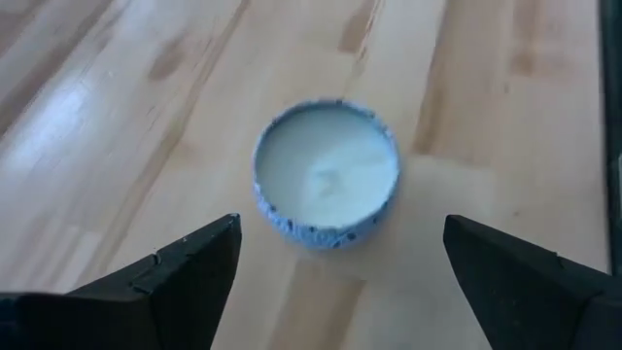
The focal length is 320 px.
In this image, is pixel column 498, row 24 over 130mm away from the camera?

yes

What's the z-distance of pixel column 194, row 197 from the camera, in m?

roughly 0.163m

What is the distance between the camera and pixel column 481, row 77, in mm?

roughly 189mm

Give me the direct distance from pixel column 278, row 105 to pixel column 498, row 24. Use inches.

roughly 6.1in

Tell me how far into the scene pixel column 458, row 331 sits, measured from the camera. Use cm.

roughly 13.6cm

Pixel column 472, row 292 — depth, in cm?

roughly 8.9cm

